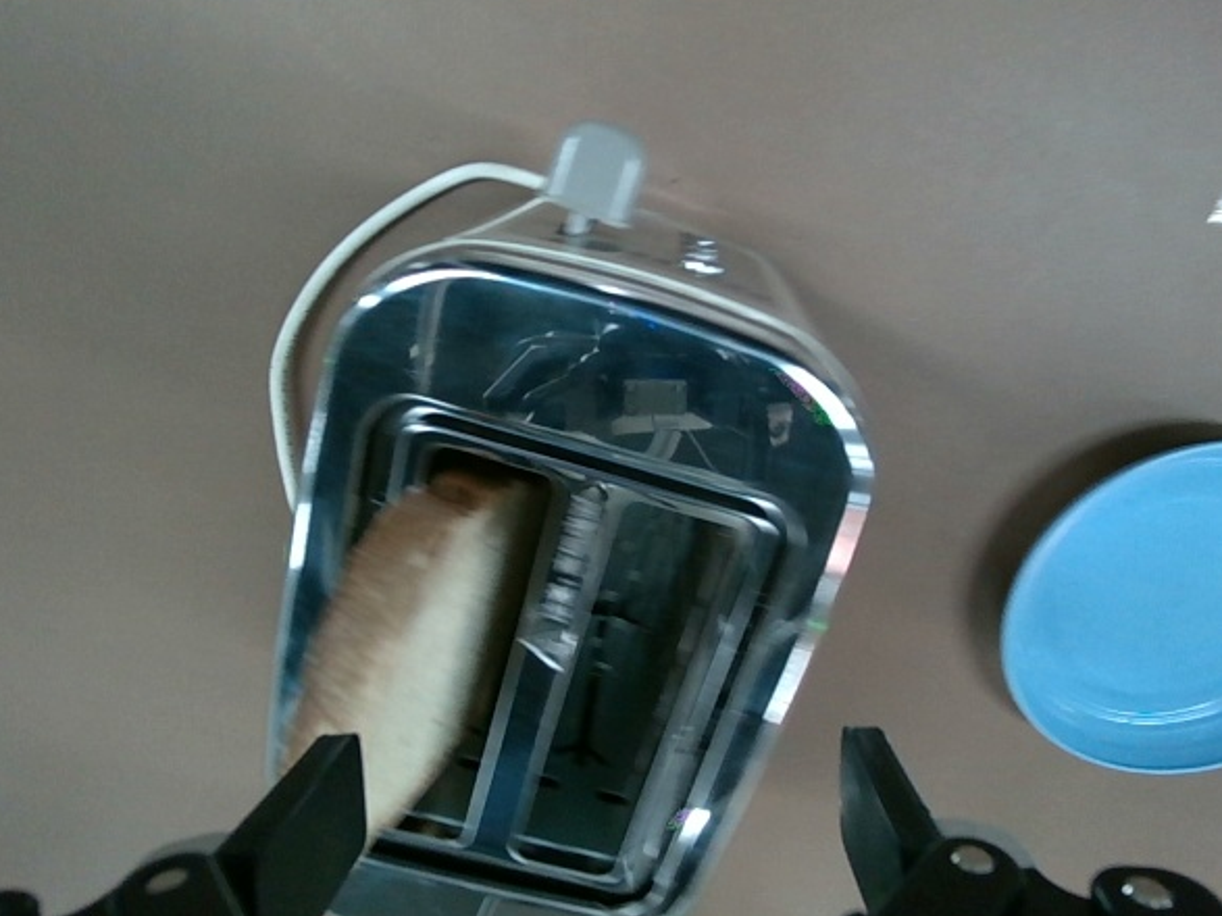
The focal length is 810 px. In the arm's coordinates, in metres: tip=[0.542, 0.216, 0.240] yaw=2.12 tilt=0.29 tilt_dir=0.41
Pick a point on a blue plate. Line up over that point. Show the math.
Blue plate: pixel (1162, 606)
Going straight down, the gripper lands at: (631, 571)
Offset right in the picture ≈ 0.267 m
Offset up in the picture ≈ -0.126 m
Picture right, in the arm's axes = (cos(yaw), sin(yaw)) = (cos(2.12), sin(2.12)) = (-0.522, 0.853)
Picture up, in the arm's axes = (-sin(yaw), cos(yaw)) = (-0.853, -0.522)
Move = offset right * picture right + offset up * picture up = 0.267 * (-0.522, 0.853) + (-0.126) * (-0.853, -0.522) = (-0.032, 0.294) m
New position = tip + move = (0.542, 0.216) + (-0.032, 0.294) = (0.510, 0.510) m
Distance to move = sqrt((-0.032)^2 + 0.294^2) = 0.296 m
Lined up already (within 0.02 m)? 0.296 >= 0.02, so no
